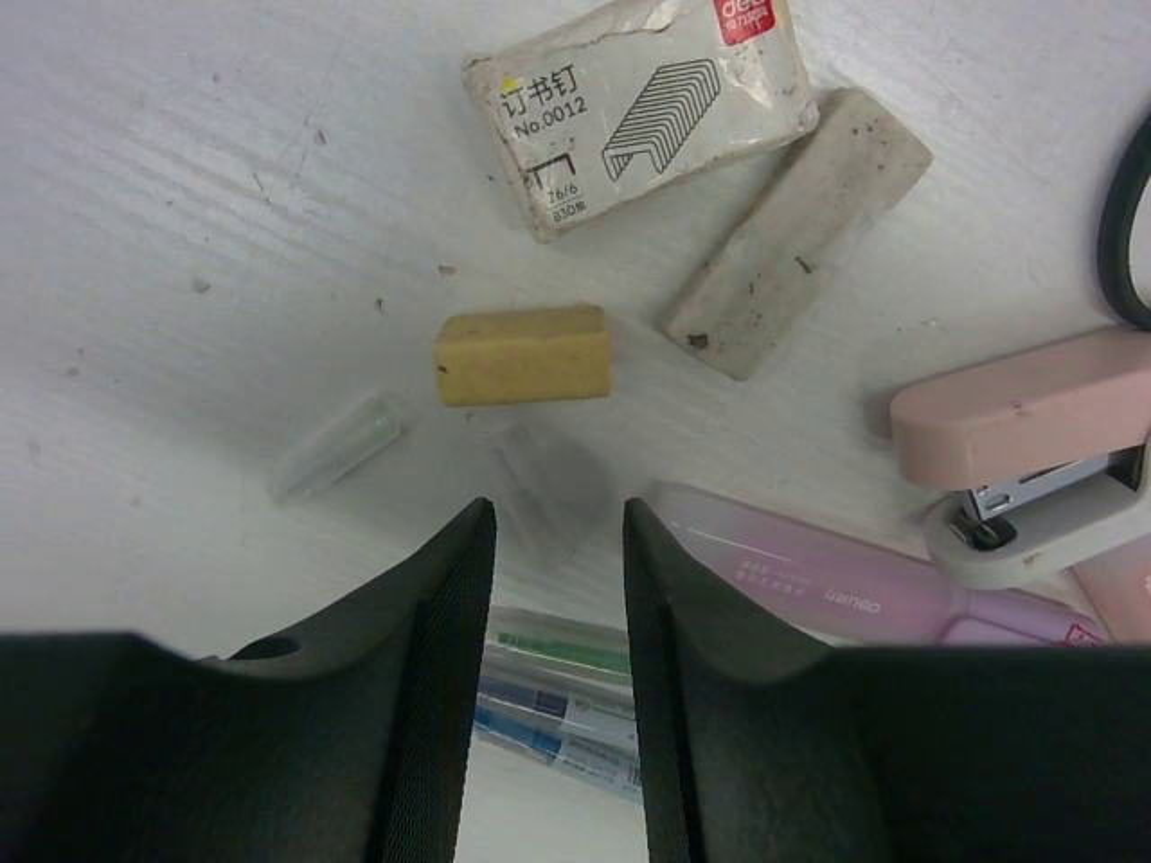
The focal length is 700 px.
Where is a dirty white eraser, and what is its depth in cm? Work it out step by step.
Pixel: (860, 160)
Endpoints: (703, 361), (891, 117)
Apparent size = √((891 - 703)² + (361 - 117)²) = 308 px
Physical size ≈ 5.4 cm
Distance = focal length × physical size / apparent size = 700 × 5.4 / 308 = 12.3 cm
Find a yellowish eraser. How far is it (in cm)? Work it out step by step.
Pixel: (545, 355)
Endpoints: (438, 363), (608, 350)
Apparent size = √((608 - 438)² + (363 - 350)²) = 170 px
Physical size ≈ 3.1 cm
Distance = focal length × physical size / apparent size = 700 × 3.1 / 170 = 12.8 cm
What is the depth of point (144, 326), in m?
0.145
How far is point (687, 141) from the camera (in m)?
0.119
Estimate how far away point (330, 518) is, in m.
0.164
